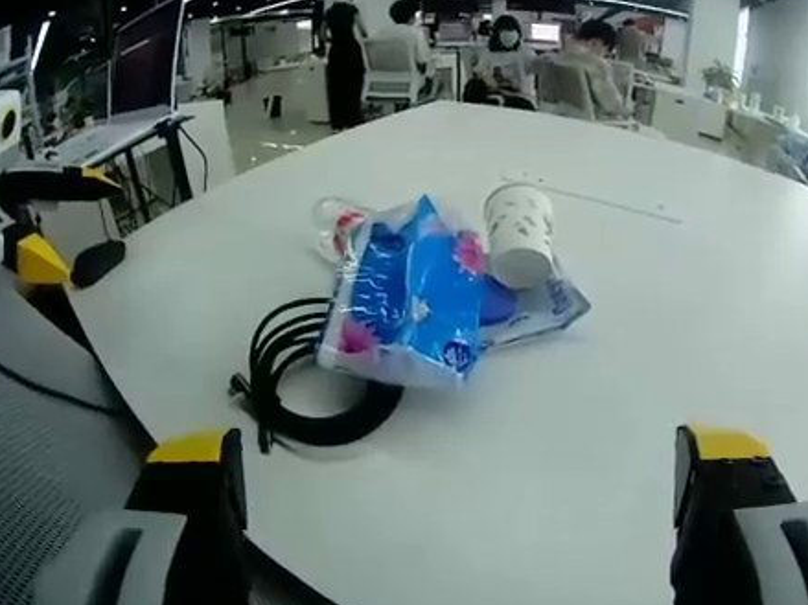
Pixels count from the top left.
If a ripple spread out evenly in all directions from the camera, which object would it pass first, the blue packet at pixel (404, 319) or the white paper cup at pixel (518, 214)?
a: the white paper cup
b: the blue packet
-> b
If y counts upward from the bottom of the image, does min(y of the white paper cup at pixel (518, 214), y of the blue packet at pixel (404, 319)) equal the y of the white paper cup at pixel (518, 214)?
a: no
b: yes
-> a
